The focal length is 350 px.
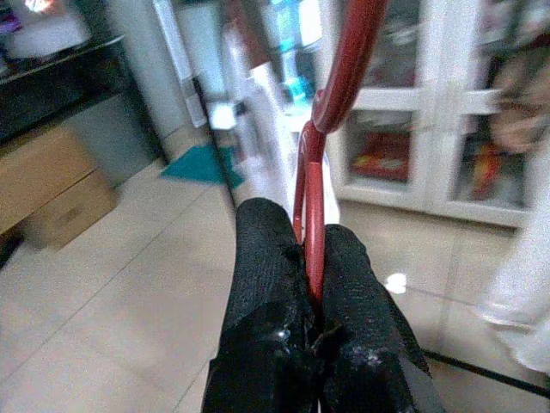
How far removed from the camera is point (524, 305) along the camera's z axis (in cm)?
56.1

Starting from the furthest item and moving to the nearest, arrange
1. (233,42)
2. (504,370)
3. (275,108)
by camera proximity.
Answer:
1. (504,370)
2. (233,42)
3. (275,108)

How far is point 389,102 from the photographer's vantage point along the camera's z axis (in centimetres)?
100.7

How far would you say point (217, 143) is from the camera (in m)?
0.622

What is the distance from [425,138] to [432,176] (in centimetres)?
14.0

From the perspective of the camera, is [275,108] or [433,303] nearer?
[275,108]

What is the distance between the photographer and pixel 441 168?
3.462 feet

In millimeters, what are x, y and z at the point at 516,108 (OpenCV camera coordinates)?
(339, -130, 484)

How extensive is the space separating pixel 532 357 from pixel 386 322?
0.678m

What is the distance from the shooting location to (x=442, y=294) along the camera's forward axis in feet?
3.203

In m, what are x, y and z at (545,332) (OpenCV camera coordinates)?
(0.413, 0.199, 0.527)

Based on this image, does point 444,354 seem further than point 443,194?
No

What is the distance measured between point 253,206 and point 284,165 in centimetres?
32.2

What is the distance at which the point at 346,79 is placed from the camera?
6.3cm

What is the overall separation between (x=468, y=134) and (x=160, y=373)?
1092mm

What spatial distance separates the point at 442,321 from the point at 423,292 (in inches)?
3.59

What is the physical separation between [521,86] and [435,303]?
0.671m

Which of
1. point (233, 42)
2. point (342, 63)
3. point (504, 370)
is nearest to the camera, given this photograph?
point (342, 63)

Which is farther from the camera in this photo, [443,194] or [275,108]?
[443,194]

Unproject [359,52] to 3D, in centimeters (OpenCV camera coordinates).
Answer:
(1.5, -2.5, 5.9)

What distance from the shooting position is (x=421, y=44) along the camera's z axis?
0.878 metres

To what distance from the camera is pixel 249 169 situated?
0.646m

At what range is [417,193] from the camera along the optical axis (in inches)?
45.77
